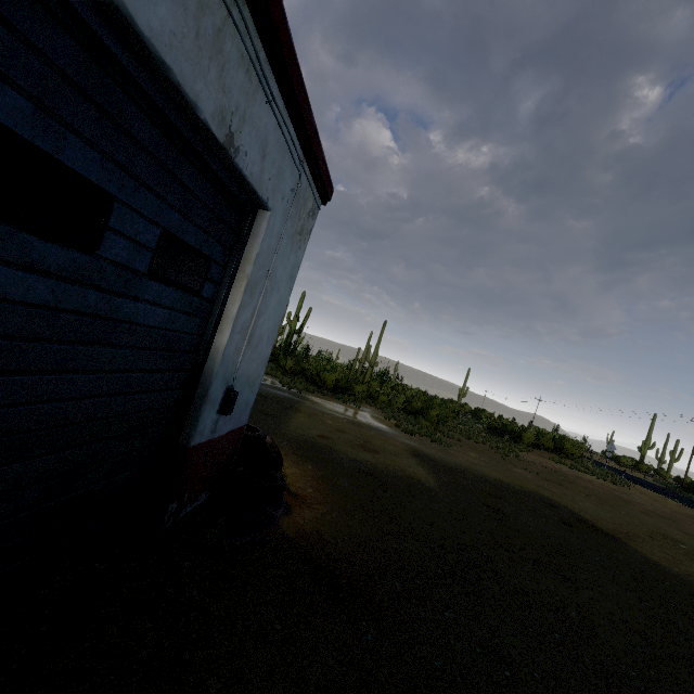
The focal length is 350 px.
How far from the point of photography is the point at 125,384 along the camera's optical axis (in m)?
2.43

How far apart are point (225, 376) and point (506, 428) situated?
1348 inches

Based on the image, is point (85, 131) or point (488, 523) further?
point (488, 523)

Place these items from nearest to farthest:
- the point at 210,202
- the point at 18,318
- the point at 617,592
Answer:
1. the point at 18,318
2. the point at 210,202
3. the point at 617,592

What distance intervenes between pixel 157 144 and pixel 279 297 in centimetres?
236

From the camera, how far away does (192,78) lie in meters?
1.93

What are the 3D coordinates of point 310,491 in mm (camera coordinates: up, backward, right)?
(-2355, -5645, -591)

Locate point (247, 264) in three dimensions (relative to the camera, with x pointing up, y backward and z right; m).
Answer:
(0.80, -3.33, -0.95)

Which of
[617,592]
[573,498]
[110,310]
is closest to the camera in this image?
[110,310]

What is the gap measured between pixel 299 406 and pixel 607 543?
10.8m

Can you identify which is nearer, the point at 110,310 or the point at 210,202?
the point at 110,310

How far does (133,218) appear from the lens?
206cm

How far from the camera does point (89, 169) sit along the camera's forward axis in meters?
1.71

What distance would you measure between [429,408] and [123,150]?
81.7ft

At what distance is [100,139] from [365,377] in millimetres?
47529

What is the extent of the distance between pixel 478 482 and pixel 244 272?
10.6 m

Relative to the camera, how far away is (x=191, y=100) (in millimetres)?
1975

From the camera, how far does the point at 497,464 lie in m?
16.5

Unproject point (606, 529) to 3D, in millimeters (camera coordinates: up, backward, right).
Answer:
(-5475, -10398, 7783)

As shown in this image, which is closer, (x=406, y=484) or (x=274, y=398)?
(x=406, y=484)

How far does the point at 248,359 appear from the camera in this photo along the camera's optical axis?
13.2ft

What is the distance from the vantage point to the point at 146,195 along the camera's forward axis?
2.10m

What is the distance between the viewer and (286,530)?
13.7ft
